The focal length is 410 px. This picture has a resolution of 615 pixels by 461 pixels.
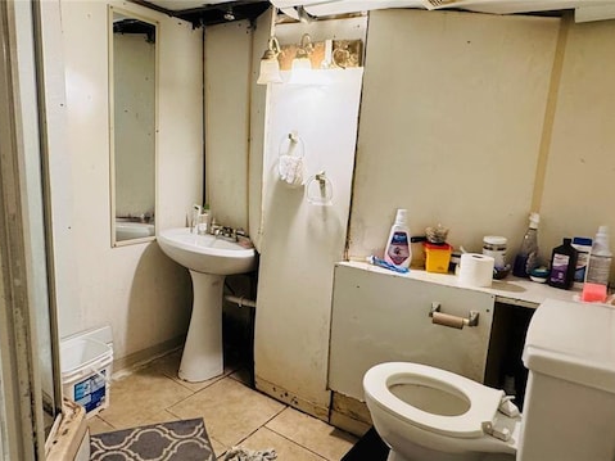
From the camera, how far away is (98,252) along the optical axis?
79.4 inches

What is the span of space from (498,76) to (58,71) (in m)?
1.65

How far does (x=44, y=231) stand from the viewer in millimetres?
723

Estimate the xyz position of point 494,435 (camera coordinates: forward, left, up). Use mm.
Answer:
(1170, -533, -585)

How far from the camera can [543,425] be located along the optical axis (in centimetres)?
87

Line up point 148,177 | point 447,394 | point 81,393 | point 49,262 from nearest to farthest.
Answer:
point 49,262 → point 447,394 → point 81,393 → point 148,177

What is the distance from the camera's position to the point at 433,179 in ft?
5.58

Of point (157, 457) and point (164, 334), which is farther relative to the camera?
point (164, 334)

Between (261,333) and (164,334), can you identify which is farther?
(164,334)

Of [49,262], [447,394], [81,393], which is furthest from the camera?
[81,393]

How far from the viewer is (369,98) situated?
170 centimetres

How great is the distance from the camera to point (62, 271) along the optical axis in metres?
1.73

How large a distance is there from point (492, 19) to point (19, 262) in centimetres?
169

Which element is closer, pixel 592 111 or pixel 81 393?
pixel 592 111

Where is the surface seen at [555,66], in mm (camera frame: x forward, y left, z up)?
(1508, -905, 601)

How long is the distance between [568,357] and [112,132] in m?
2.03

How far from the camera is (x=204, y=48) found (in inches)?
91.4

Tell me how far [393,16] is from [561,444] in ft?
4.96

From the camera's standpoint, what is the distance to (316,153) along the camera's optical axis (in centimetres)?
178

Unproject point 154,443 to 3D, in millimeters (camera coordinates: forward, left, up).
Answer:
(1708, 649, -904)

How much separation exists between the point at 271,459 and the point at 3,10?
1689mm

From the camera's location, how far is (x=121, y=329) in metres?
2.18

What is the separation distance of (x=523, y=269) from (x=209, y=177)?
173 centimetres
